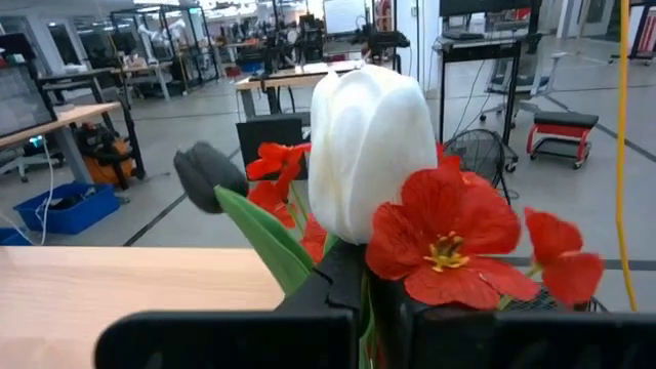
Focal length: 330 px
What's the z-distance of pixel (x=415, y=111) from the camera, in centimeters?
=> 8.7 centimeters
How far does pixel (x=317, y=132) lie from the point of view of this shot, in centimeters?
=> 9.6 centimeters
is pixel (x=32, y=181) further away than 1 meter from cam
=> Yes
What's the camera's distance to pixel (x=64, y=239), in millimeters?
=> 2398 millimeters
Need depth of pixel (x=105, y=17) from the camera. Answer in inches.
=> 188.4 inches
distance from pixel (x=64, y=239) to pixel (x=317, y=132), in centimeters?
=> 303.7 centimeters
